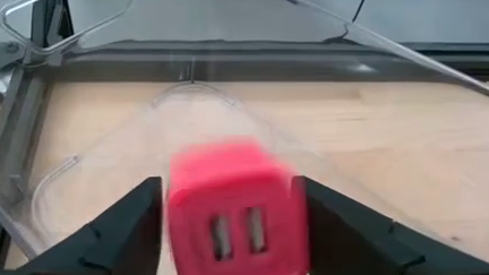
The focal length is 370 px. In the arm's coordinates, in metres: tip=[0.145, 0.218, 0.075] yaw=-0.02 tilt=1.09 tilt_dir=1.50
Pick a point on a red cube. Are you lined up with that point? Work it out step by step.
Red cube: at (239, 217)
Where the gripper would land if it went straight down: (224, 189)
Error right in the image ≈ -0.001 m
Error up in the image ≈ -0.019 m
Image right, in the arm's axes = (cos(yaw), sin(yaw)) = (cos(-0.02), sin(-0.02)) = (1.000, -0.020)
Image up, in the arm's axes = (-sin(yaw), cos(yaw)) = (0.020, 1.000)
Move = error right × image right + error up × image up = -0.001 × (1.000, -0.020) + (-0.019) × (0.020, 1.000) = (-0.001, -0.019) m
Target = tip + move = (0.145, 0.218) + (-0.001, -0.019) = (0.144, 0.199) m
Distance to move = √((-0.001)² + (-0.019)²) = 0.019 m
Lined up (within 0.02 m)? 0.019 < 0.02, so yes
